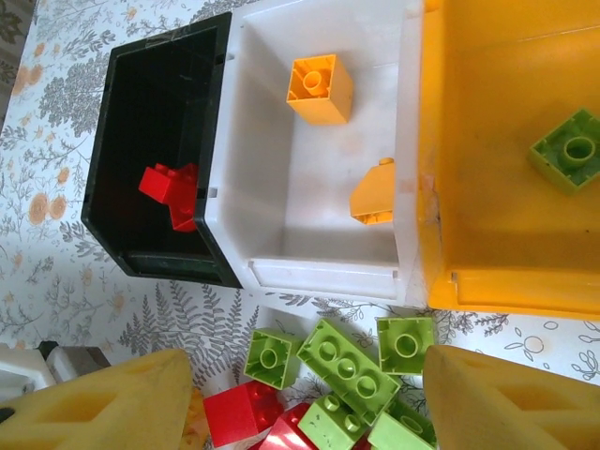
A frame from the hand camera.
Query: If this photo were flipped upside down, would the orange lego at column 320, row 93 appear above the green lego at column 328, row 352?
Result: no
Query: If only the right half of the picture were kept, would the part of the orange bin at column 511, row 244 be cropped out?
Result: no
